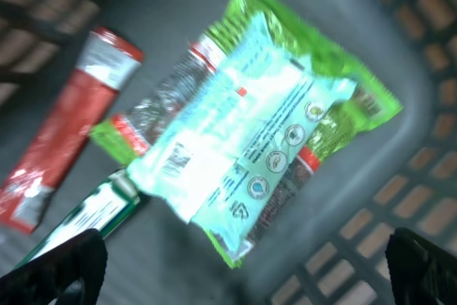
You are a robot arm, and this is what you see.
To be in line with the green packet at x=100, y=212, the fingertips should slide 4 in left.
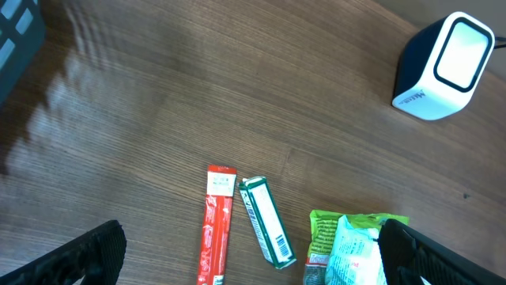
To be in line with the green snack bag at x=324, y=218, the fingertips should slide 3 in right.
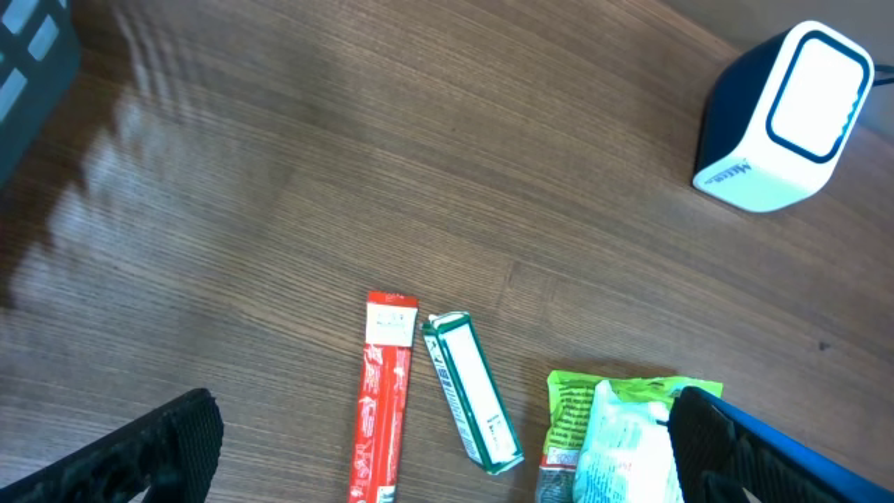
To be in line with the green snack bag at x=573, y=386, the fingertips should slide 3 in right.
